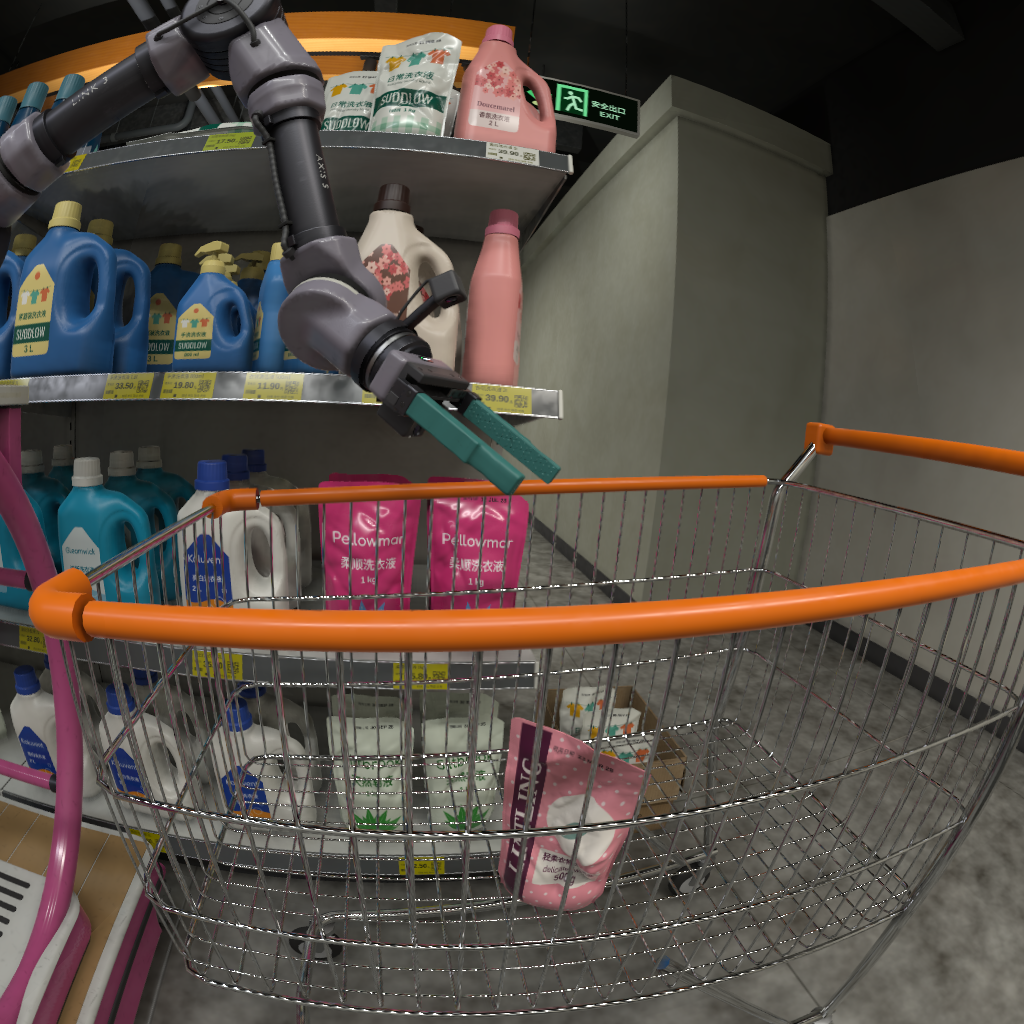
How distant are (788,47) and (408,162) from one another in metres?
3.093

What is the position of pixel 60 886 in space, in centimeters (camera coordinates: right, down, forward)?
(-66.4, 55.1, 42.1)

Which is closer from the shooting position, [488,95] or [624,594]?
[488,95]

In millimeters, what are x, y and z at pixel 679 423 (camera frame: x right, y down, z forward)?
(816, -431, 2448)

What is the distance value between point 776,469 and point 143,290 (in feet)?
9.324

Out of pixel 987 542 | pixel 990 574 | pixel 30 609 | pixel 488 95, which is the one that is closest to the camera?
pixel 30 609

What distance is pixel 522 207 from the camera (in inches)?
37.94

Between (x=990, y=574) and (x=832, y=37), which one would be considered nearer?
(x=990, y=574)

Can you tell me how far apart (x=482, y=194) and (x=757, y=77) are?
3154 millimetres

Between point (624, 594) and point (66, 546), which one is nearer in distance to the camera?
point (66, 546)

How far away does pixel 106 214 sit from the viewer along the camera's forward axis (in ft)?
2.677

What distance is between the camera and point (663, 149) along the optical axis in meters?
2.316

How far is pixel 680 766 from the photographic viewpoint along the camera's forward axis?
43.25 inches

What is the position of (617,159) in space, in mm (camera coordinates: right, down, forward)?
(670, -2239, 2773)

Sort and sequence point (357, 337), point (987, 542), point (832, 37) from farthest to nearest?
1. point (832, 37)
2. point (987, 542)
3. point (357, 337)

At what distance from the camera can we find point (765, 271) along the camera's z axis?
2.388 metres

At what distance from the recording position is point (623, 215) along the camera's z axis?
9.474ft

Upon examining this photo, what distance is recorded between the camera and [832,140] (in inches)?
87.39

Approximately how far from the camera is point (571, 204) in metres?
3.713

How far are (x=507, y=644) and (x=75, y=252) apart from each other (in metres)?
0.989

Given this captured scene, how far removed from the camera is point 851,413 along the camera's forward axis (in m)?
2.384

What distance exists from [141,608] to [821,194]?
11.664ft

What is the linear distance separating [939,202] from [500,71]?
2.327 metres
